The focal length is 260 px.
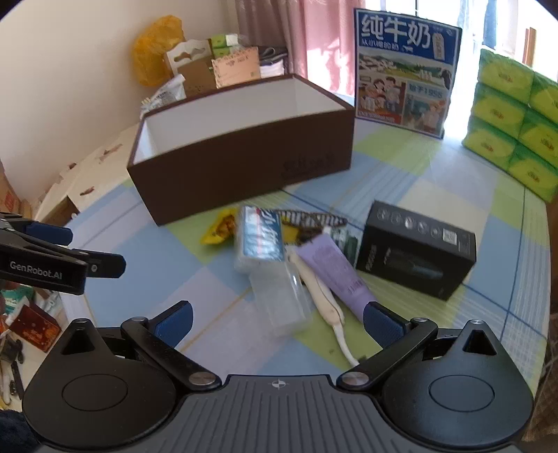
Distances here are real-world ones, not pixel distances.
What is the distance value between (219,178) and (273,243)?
13.7 cm

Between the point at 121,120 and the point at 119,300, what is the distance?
1.673 meters

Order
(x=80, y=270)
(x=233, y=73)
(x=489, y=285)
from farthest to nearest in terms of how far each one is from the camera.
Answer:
1. (x=233, y=73)
2. (x=489, y=285)
3. (x=80, y=270)

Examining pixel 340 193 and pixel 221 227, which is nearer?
pixel 221 227

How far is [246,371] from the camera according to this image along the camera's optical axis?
0.782 ft

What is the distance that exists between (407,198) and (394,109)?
267mm

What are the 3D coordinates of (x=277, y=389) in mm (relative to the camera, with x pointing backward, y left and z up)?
(-55, 0, -35)

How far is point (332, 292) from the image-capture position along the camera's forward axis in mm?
285

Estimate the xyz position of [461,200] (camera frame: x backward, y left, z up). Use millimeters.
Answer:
(-361, -309, 69)

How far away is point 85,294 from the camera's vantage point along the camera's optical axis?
0.309 meters

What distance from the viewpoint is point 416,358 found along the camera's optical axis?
68 mm

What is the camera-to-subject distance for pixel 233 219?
36.0 centimetres

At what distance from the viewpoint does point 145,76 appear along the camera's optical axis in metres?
1.246

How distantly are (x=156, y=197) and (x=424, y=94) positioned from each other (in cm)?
55.8

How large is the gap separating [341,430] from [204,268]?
1.002 ft

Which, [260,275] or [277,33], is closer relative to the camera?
[260,275]

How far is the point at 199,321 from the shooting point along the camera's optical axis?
279 millimetres

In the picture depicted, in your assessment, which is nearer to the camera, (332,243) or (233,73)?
(332,243)

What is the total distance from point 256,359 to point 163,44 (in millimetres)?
1692

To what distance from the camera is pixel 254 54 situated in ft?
3.952

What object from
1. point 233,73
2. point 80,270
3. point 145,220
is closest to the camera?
point 80,270

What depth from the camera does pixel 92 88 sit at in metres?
1.127

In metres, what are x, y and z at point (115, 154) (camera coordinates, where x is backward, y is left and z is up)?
(-1.233, 0.942, 0.499)
